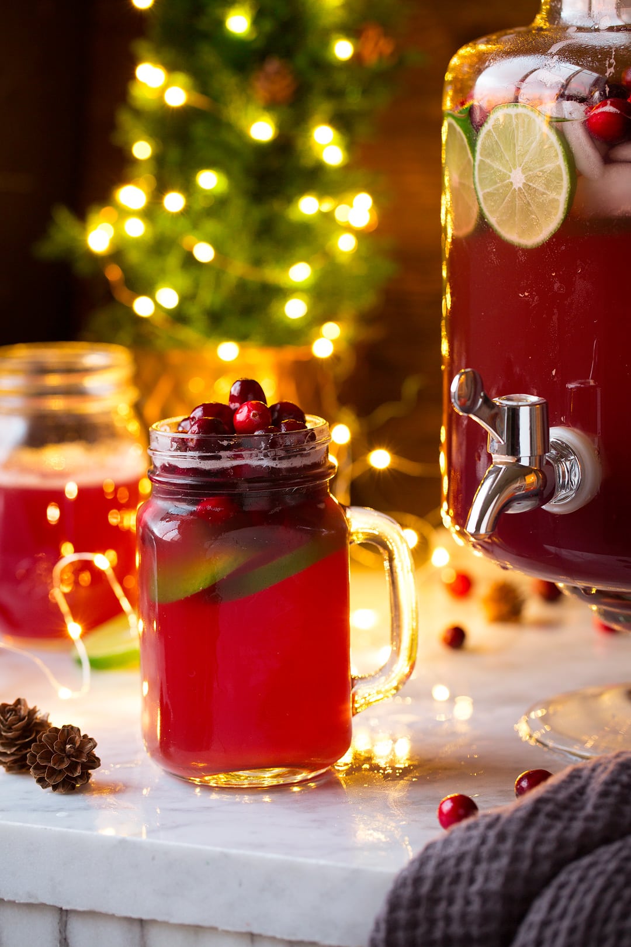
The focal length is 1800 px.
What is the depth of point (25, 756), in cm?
69.8
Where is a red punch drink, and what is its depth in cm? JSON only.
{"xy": [255, 598], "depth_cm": 65.5}
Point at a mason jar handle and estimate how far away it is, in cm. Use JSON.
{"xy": [399, 605], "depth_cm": 71.1}
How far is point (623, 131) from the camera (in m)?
0.627
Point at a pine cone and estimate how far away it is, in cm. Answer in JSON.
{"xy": [62, 759], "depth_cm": 67.9}
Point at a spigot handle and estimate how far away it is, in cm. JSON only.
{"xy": [477, 403], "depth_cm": 63.3}
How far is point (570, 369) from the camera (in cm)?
66.2
